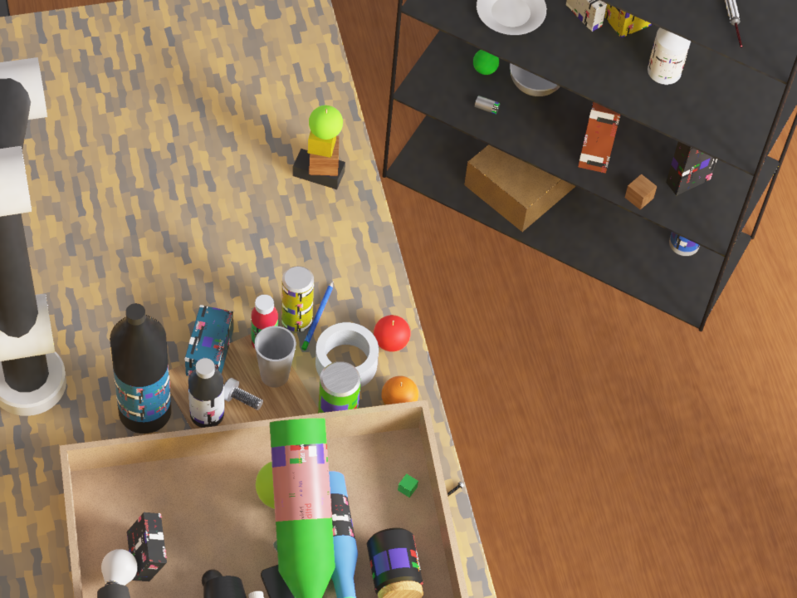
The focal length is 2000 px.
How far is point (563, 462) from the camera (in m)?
4.212
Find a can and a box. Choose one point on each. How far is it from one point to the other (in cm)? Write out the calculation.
Can: pixel (339, 388), depth ~ 322.8 cm
Box: pixel (147, 546), depth ~ 311.0 cm
Difference across the image ~ 38.1 cm
Depth difference = 322.8 - 311.0 = 11.8 cm
Straight-line distance = sqrt(difference across the image**2 + depth difference**2) = sqrt(38.1**2 + 11.8**2) = 39.9 cm
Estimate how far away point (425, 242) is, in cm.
449.1
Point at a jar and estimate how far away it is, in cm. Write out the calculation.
Position in the image: (395, 564)
Edge pixels: (371, 569), (417, 560)
Apparent span = sqrt((417 - 371)**2 + (569 - 560)**2) = 47 px
True span ~ 7.4 cm
Distance = focal length * true span / apparent span = 2000 * 7.4 / 47 = 314.9 cm
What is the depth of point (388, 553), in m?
3.127
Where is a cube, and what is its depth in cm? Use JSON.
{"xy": [408, 485], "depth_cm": 325.0}
